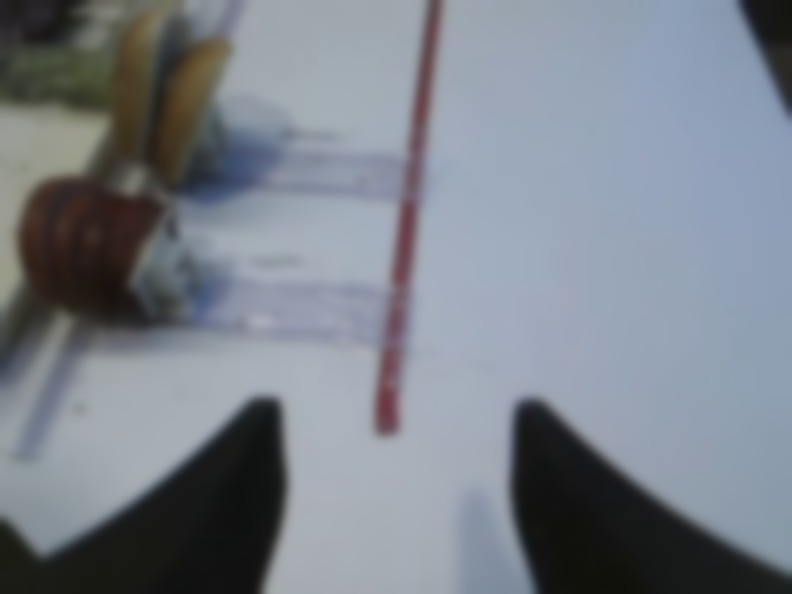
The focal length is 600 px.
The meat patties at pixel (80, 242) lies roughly 9.0 inches from the fingertips.
